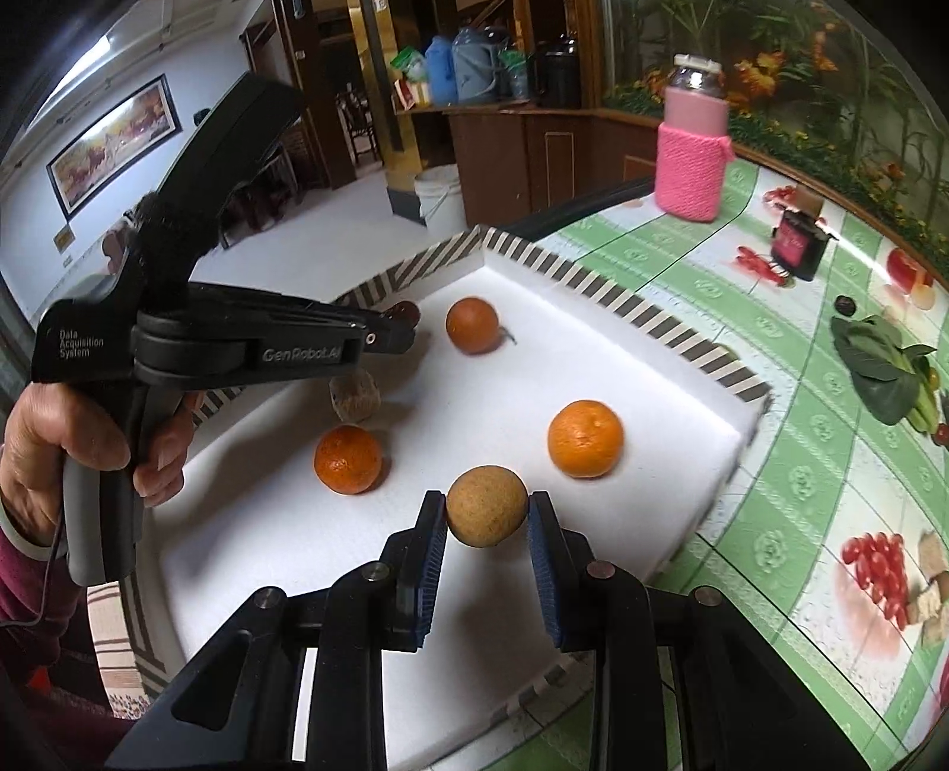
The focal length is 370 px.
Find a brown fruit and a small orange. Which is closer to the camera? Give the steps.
Brown fruit: pixel (473, 325), depth: about 19.7 cm
Small orange: pixel (347, 459), depth: about 15.2 cm
Comparison: 15.2 < 19.7
Closer: small orange
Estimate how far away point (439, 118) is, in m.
1.45
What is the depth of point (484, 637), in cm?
12.3
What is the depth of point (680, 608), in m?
0.06
